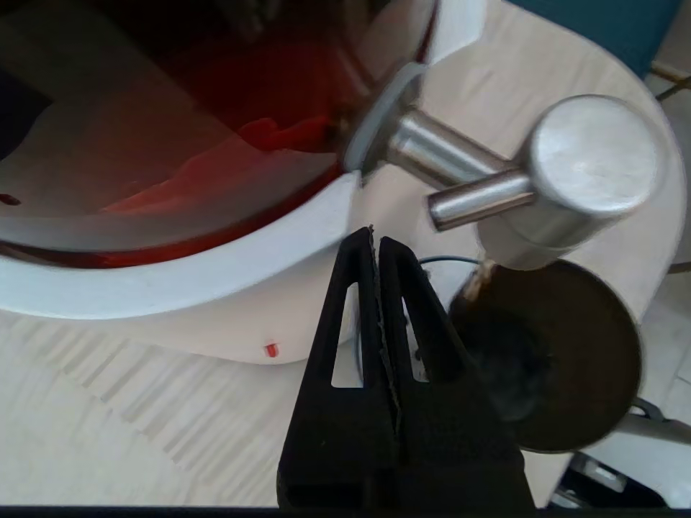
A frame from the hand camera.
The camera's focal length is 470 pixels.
the spot at (194, 490) depth estimate (mm) = 318
the dispenser tap at (558, 173) vs the spot at (172, 480) farther = spot at (172, 480)
distance between the spot at (589, 291) and the spot at (281, 150) (mm) = 149
farther from viewpoint the spot at (462, 202) vs the spot at (589, 291) = spot at (589, 291)
camera depth of the spot at (55, 290) (mm) = 104
the spot at (281, 150) camera depth (mm) = 102
the spot at (229, 275) camera depth (mm) = 104
distance from the spot at (462, 202) to the dispenser tap at (558, 173) (mm) = 18
